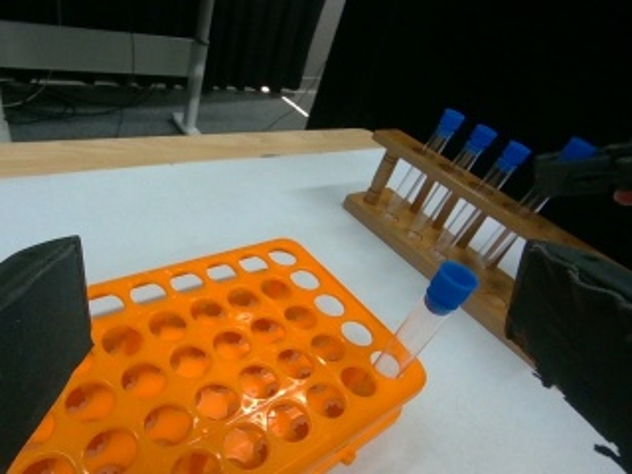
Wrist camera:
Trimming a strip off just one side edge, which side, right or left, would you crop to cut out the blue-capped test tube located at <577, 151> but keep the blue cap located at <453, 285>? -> Right.
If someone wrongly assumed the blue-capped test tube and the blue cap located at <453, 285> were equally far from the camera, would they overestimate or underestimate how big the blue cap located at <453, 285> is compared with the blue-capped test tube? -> Overestimate.
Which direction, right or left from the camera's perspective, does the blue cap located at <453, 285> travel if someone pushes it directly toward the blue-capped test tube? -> Right.
